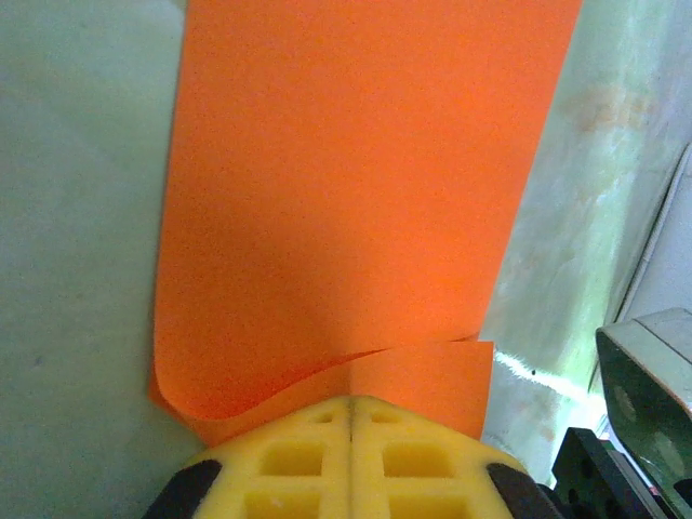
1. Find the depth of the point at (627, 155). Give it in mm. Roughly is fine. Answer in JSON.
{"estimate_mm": 219}
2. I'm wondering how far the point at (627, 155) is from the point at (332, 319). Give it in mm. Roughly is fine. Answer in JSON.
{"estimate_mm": 213}
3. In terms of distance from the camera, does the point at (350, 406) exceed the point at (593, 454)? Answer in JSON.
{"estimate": false}
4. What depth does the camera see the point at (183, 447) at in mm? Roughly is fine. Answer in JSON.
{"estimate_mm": 65}
